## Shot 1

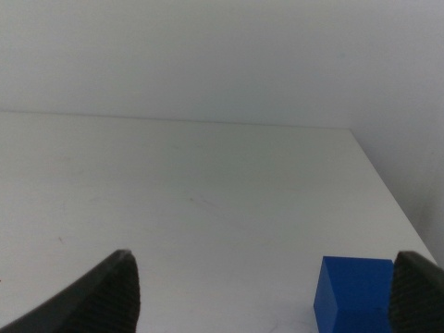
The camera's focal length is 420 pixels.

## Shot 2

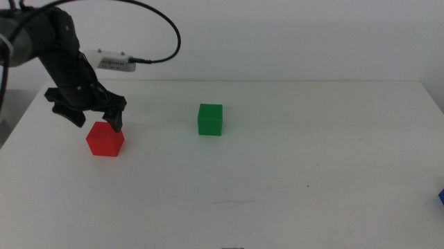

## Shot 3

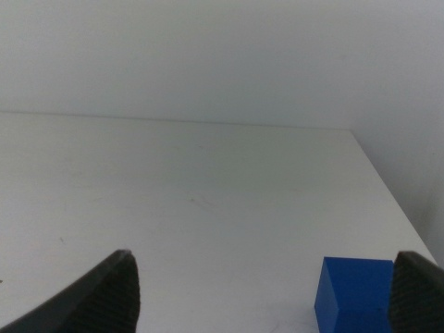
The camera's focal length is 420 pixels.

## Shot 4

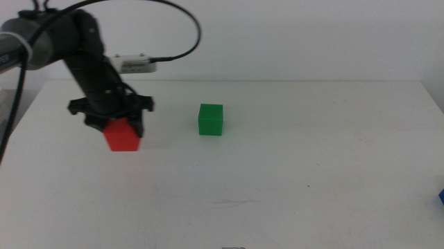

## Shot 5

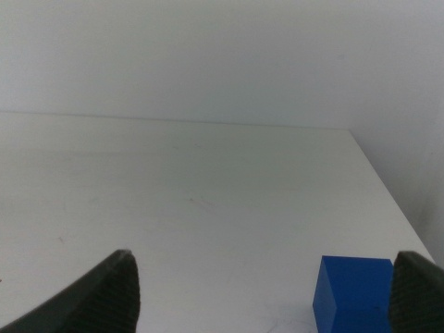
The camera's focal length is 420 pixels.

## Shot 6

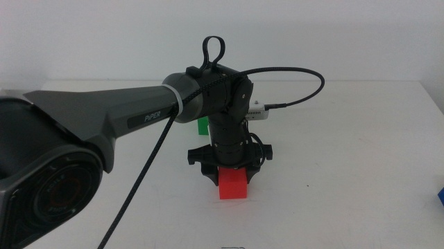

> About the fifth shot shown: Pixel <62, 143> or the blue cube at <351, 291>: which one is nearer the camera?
The blue cube at <351, 291>
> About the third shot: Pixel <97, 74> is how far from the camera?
61.9cm
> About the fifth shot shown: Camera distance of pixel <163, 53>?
60.4cm
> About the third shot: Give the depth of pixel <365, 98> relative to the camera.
63.1cm
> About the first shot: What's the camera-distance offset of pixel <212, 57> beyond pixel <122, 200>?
15.9cm
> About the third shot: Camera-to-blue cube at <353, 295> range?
26.1cm
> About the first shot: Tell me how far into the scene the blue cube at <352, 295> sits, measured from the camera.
26.1cm
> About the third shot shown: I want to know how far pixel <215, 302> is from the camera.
32.6cm
